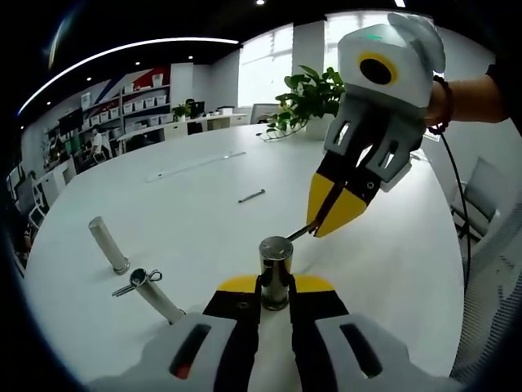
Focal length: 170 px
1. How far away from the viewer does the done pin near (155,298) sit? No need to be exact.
7 centimeters
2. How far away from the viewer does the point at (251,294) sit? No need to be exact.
8 centimeters
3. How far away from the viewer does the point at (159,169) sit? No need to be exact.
40 centimeters
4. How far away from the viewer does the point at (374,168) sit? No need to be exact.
11 centimeters
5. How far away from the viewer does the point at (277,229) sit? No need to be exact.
21 centimeters
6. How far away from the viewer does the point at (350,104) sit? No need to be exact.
12 centimeters
